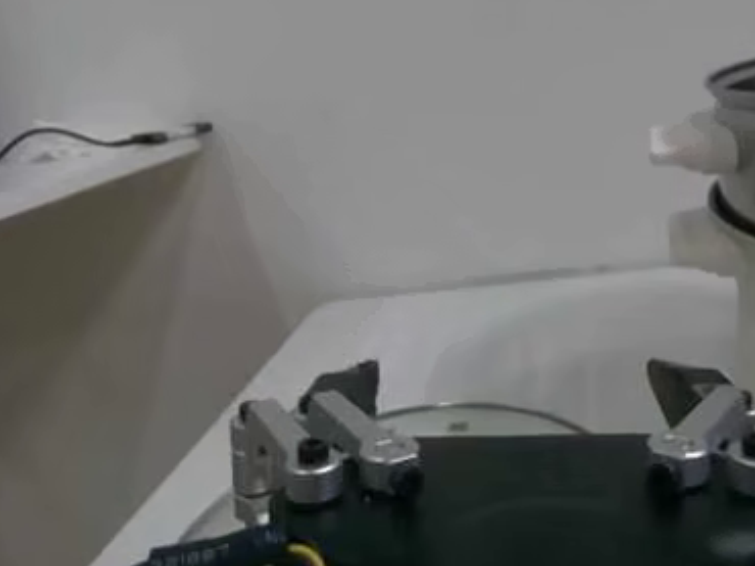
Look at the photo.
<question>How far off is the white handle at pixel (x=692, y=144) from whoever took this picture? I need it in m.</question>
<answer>Close to 0.355m.</answer>
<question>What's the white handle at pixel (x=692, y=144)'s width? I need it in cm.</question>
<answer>Best guess: 4.7cm.</answer>
